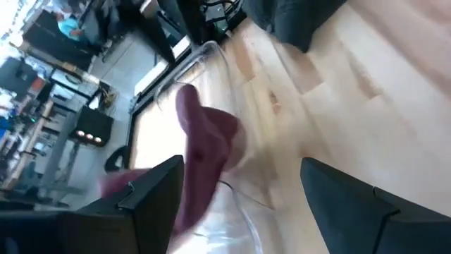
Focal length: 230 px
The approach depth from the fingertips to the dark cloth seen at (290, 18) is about 30.8 cm.
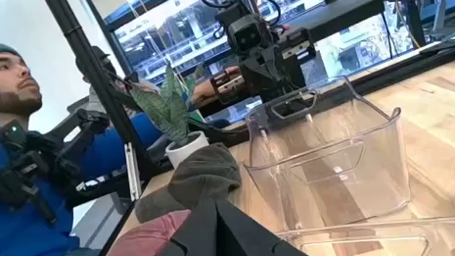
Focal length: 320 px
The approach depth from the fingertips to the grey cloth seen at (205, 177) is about 40.2 cm.
